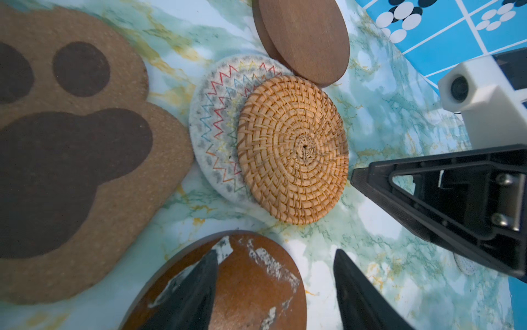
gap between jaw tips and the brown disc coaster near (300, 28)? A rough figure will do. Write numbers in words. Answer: Seventeen centimetres.
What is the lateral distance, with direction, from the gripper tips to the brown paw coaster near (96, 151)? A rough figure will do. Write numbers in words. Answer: Left: eight centimetres.
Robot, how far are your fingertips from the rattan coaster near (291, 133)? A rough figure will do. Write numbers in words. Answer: Eight centimetres.
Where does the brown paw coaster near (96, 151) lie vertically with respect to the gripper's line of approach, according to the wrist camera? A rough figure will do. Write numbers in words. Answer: Up: five centimetres.
